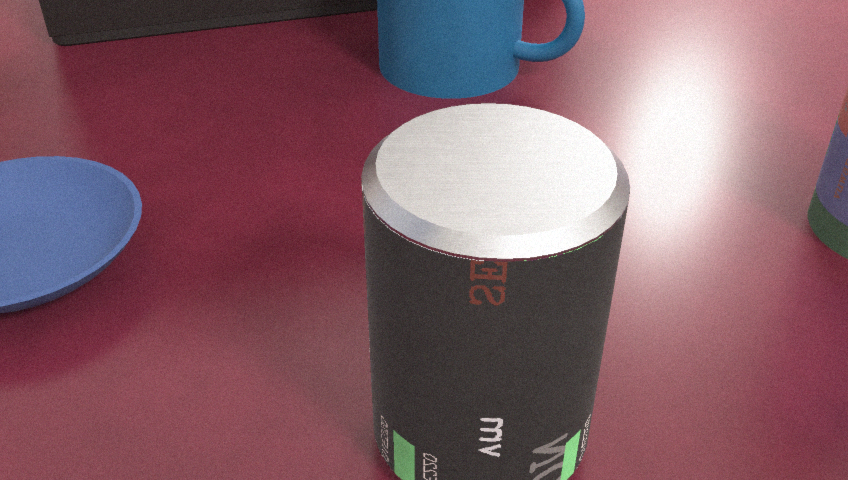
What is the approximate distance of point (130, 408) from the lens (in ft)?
1.063

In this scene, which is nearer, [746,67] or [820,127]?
[820,127]

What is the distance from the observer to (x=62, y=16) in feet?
1.765

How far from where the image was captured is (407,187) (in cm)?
24.0

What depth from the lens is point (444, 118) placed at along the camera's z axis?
10.57 inches

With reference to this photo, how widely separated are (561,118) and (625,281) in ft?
0.429

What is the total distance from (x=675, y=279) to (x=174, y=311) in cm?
20.7

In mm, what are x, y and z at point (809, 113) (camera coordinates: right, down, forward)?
(208, -68, 491)

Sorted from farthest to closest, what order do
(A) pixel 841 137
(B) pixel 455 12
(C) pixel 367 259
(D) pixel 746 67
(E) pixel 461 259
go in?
1. (D) pixel 746 67
2. (B) pixel 455 12
3. (A) pixel 841 137
4. (C) pixel 367 259
5. (E) pixel 461 259

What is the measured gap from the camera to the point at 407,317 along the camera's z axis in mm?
247

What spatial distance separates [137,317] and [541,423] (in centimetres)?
17.9

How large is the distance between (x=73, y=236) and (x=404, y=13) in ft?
0.669

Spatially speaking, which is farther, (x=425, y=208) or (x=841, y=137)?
(x=841, y=137)

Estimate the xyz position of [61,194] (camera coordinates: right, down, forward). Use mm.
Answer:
(-165, -21, 413)

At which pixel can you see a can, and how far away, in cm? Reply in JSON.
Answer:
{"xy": [489, 290], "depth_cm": 22.9}

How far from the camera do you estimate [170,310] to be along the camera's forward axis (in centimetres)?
36.5

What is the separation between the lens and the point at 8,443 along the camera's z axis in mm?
311

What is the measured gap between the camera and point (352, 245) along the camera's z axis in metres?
0.399
